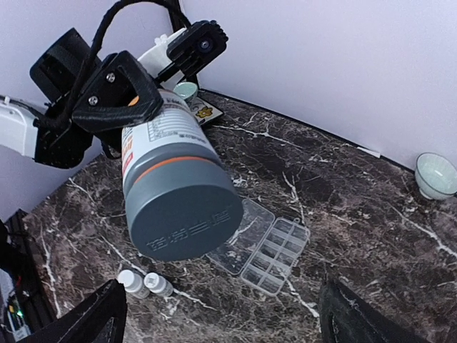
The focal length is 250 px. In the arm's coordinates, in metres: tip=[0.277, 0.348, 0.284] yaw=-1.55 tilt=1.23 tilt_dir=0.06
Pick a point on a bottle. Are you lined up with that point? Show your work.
Bottle: at (156, 282)
Spot straight below the gripper: below the picture
Offset right in the picture: about -0.125 m
Offset up in the picture: about 0.086 m
Picture right, in the arm's axes = (cos(yaw), sin(yaw)) = (cos(-1.55), sin(-1.55)) = (0.021, -1.000)
Picture up, in the arm's axes = (-sin(yaw), cos(yaw)) = (1.000, 0.021)
Move = offset right * picture right + offset up * picture up = -0.125 * (0.021, -1.000) + 0.086 * (1.000, 0.021) = (0.083, 0.127) m
New position = tip + move = (0.277, 0.348) + (0.083, 0.127) = (0.360, 0.475) m
Length of the move = sqrt(0.083^2 + 0.127^2) = 0.152 m
Lined up (within 0.02 m)? 0.152 >= 0.02, so no
